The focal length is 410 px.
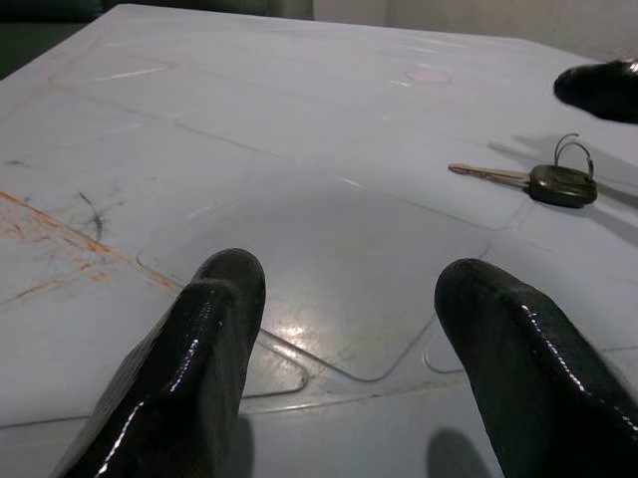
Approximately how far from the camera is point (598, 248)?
0.19 meters

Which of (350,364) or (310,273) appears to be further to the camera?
(310,273)

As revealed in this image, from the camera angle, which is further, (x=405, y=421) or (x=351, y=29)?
(x=351, y=29)

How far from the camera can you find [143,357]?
6.2 centimetres

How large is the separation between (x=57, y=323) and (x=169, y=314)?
82 mm

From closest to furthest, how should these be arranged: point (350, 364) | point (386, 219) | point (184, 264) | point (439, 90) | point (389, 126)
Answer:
point (350, 364) → point (184, 264) → point (386, 219) → point (389, 126) → point (439, 90)

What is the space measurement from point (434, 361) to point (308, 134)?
0.605ft

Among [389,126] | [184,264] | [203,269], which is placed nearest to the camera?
[203,269]

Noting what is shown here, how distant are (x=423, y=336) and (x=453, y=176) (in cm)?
12.7

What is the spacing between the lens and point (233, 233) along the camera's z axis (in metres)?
0.17

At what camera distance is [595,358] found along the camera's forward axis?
6.2cm

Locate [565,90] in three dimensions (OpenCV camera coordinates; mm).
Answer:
(146, -88, 245)

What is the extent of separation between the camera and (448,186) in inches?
8.83

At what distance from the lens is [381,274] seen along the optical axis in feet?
0.53

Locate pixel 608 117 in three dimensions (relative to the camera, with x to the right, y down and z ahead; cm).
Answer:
(16.3, -6.9, 23.4)

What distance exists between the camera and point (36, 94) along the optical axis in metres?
0.29

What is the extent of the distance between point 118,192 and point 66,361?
0.317 feet

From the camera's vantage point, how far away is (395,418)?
11.1cm

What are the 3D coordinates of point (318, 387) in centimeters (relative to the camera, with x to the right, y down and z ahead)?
(-0.2, 4.3, 11.7)

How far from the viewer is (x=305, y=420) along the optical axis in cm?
10.8

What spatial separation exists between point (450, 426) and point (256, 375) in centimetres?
5.5

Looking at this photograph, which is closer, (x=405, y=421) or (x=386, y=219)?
(x=405, y=421)

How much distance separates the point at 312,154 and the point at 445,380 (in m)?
0.16
